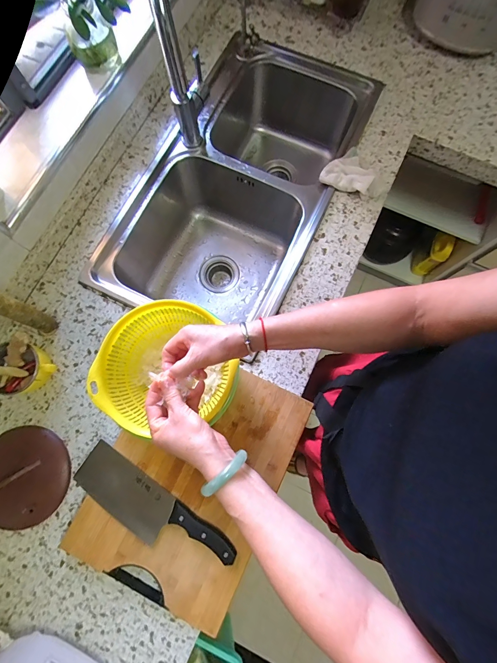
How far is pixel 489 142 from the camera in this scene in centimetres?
69.6

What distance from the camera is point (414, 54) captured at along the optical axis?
2.431ft

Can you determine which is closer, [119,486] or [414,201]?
[119,486]

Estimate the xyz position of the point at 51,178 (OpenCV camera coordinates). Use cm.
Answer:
(-37.3, -29.1, 57.2)

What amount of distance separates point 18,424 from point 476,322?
2.375 ft

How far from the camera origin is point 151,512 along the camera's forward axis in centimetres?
50.2

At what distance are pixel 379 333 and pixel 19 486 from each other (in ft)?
2.058

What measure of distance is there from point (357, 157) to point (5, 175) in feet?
2.290

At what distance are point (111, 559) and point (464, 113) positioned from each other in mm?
1170

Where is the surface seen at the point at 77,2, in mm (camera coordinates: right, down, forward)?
(-278, -536, 491)

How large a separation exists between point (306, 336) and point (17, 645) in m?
0.639

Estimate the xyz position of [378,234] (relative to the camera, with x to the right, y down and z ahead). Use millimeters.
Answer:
(523, -389, 1215)

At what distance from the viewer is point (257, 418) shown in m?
0.546

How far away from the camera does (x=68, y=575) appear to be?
51.0 cm

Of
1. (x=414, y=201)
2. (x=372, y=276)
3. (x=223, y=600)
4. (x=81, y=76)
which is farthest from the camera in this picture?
(x=372, y=276)

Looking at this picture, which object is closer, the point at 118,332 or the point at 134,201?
the point at 118,332

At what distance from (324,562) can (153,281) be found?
71.6cm

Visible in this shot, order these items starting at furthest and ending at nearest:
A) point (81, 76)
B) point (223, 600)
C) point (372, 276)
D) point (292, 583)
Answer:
point (372, 276), point (81, 76), point (223, 600), point (292, 583)

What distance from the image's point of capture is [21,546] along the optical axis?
1.698 feet

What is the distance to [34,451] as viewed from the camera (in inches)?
21.19

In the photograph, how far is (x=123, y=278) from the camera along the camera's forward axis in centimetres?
64.8

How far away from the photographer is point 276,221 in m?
0.796

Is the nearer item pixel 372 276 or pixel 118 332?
pixel 118 332
